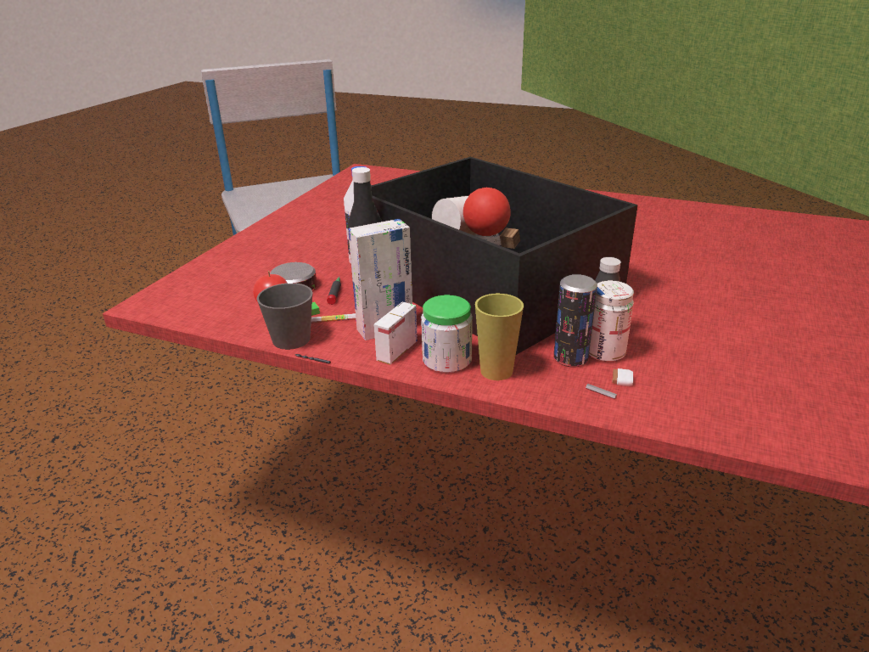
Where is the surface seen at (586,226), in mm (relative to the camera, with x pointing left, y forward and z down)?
(-240, 1045, -157)

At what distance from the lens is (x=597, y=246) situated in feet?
3.557

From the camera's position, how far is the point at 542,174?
3.838 meters

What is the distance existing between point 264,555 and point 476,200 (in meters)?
0.941

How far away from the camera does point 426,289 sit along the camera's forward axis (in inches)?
45.23

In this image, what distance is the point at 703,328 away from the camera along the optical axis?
1.102 metres

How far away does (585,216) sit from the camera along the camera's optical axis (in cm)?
120.5

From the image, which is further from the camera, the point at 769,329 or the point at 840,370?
the point at 769,329

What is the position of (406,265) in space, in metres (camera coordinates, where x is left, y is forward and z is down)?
(0.044, 1.052, -0.096)

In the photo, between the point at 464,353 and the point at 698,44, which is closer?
the point at 464,353

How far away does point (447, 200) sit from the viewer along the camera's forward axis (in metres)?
1.187

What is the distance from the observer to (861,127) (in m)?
3.147

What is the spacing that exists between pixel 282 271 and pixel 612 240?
59.4 cm

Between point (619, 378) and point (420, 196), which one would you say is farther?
point (420, 196)

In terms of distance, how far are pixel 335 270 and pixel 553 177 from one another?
2.734 meters

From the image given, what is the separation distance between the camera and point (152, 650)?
1306 millimetres

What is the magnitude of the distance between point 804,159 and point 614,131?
56.93 inches
